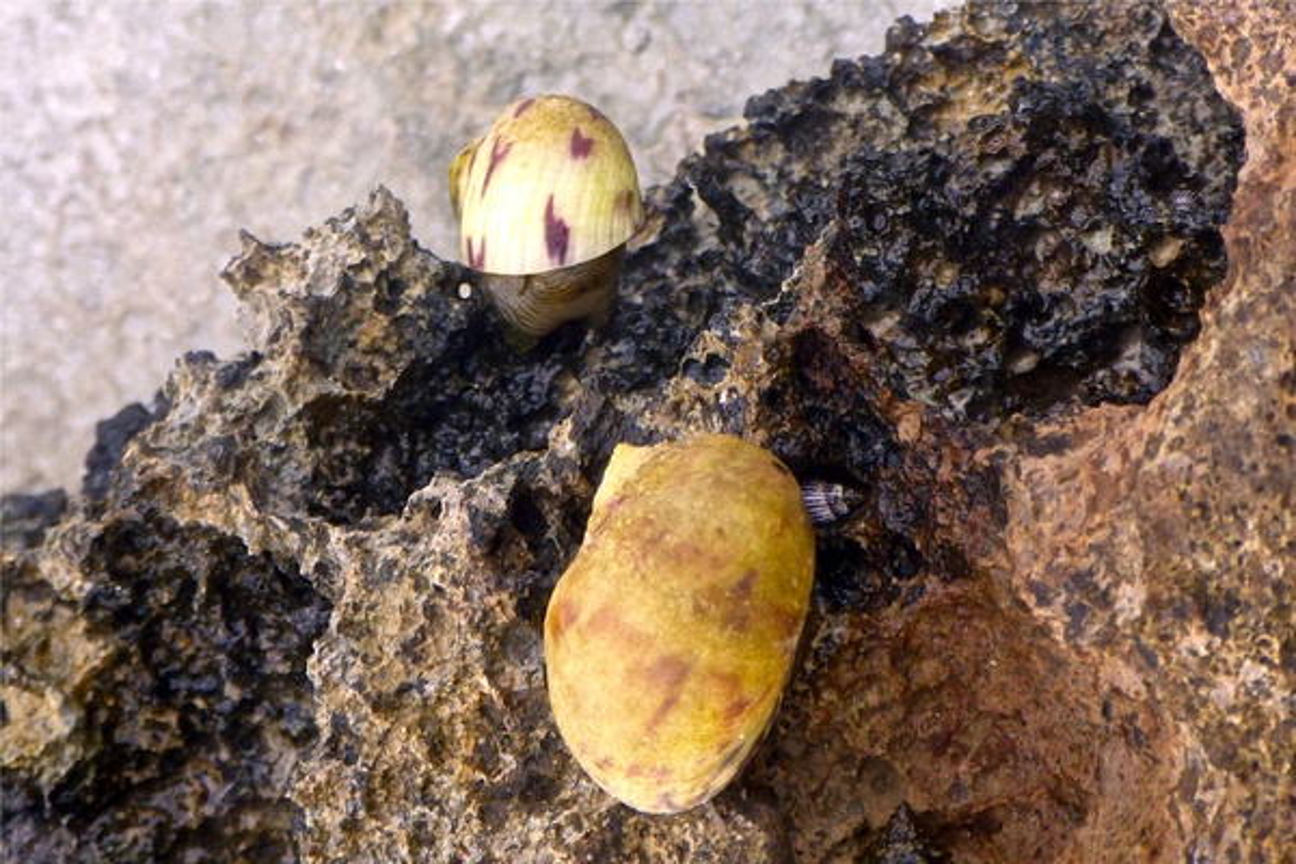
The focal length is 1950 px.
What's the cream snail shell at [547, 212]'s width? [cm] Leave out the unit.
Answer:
1.3
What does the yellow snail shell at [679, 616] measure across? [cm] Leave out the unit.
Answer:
1.4
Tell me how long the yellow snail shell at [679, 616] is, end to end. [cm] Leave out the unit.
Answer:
2.2
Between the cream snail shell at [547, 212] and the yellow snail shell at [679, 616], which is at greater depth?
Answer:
cream snail shell
